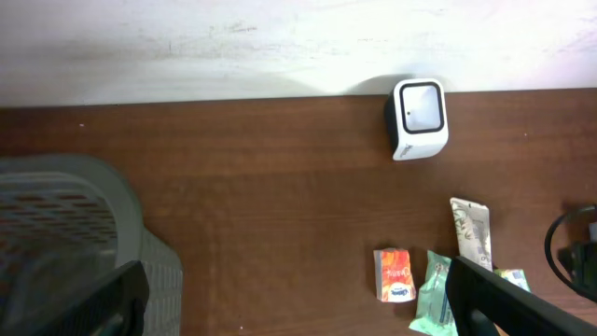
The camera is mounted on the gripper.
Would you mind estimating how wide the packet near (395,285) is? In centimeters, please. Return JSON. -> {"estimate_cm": 5.4}
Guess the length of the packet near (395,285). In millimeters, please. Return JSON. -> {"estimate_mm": 79}
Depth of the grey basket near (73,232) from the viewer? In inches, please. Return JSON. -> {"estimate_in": 15.2}
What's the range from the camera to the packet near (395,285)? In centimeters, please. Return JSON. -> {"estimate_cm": 45.9}
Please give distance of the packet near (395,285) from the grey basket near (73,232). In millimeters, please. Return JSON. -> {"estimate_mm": 454}
